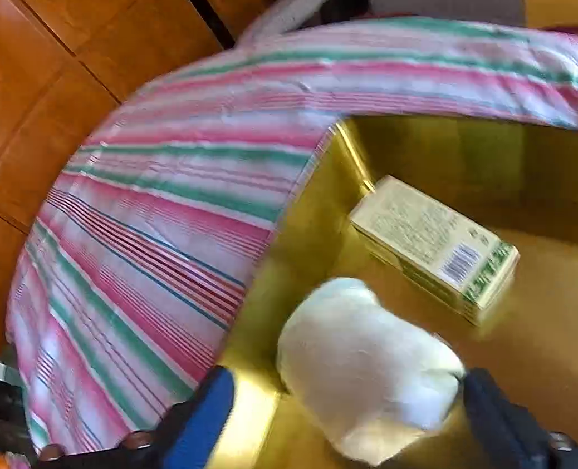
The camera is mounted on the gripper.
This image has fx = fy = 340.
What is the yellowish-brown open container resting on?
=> It is on a striped cloth.
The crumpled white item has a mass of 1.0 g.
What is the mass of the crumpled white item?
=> 1.0 g
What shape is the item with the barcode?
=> A rectangular box
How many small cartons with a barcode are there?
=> One
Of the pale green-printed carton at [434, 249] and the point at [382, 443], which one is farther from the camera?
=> That would be the pale green-printed carton at [434, 249].
